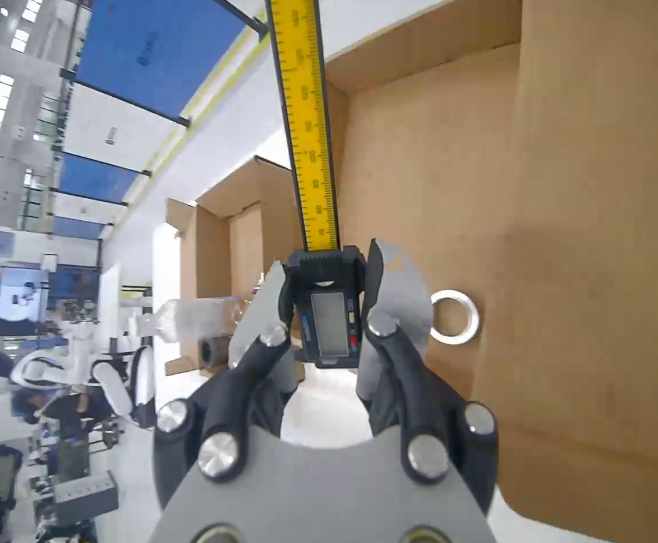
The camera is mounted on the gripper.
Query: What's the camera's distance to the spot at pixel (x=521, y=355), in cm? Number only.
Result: 17.4
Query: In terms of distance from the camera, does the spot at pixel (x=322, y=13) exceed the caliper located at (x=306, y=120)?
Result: yep
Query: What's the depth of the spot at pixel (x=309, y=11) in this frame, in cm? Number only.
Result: 8.3
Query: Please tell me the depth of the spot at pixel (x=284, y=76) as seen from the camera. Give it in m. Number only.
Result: 0.092
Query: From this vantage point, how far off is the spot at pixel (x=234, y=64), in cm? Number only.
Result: 233.1
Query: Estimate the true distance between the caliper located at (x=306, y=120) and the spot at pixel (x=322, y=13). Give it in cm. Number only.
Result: 209.8
